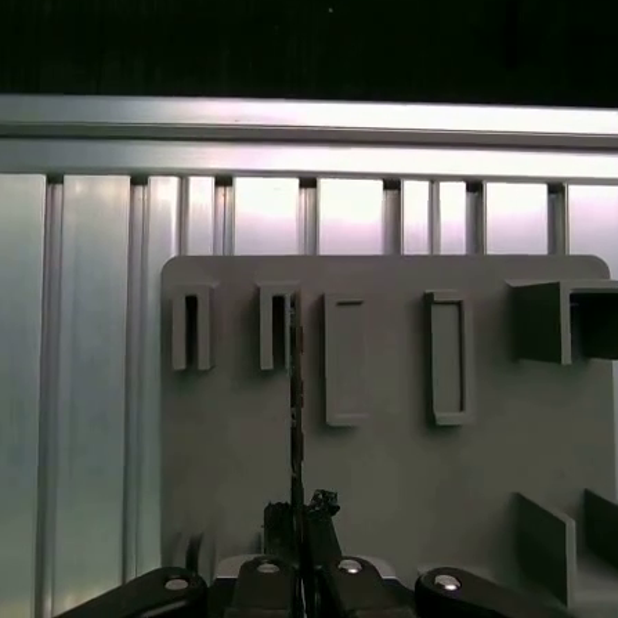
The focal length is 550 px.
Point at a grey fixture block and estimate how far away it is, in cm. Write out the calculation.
Pixel: (448, 310)
Opposite edges: (448, 292), (452, 424)
Span in pixels = √((452 − 448)² + (424 − 292)²) = 132 px
Real span ≈ 5.7 cm
Distance from the camera = focal length × real span / span in pixels = 550 × 5.7 / 132 = 23.8 cm
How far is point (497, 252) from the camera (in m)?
0.26
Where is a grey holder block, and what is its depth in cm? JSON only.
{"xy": [564, 322], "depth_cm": 21.2}
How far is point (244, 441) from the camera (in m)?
0.24
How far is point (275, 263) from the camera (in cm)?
24.8
